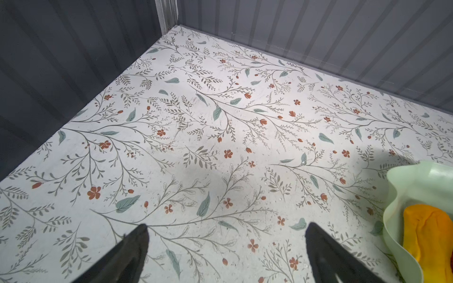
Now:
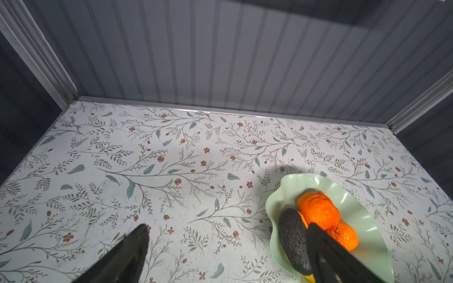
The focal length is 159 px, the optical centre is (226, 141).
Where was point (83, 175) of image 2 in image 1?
[177, 87]
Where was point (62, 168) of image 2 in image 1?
[161, 76]
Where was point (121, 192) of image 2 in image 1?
[208, 112]
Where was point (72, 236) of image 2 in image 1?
[164, 133]
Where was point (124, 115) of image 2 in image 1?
[216, 47]
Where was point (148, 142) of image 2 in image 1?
[237, 77]
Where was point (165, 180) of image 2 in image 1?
[250, 116]
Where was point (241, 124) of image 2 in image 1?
[340, 88]
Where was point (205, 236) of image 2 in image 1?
[288, 184]
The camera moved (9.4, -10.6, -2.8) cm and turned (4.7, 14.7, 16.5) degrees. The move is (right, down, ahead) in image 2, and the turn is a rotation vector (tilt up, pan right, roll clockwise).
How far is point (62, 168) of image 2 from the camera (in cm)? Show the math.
Same point in image 1: (161, 76)
Lens distortion: small, but non-square pixels can throw off triangulation
Estimated depth ≈ 34.7 cm
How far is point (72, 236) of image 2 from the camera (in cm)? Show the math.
Same point in image 1: (164, 133)
Lens distortion: small, but non-square pixels can throw off triangulation
Estimated depth ≈ 28.1 cm
